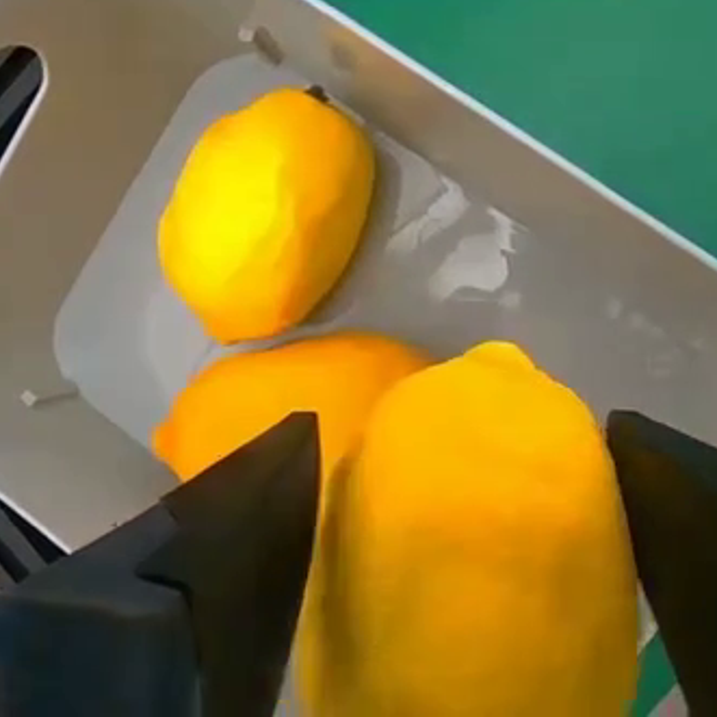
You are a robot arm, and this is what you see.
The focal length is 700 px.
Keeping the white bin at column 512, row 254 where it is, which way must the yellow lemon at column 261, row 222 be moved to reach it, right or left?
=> right
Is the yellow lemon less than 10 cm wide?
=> yes
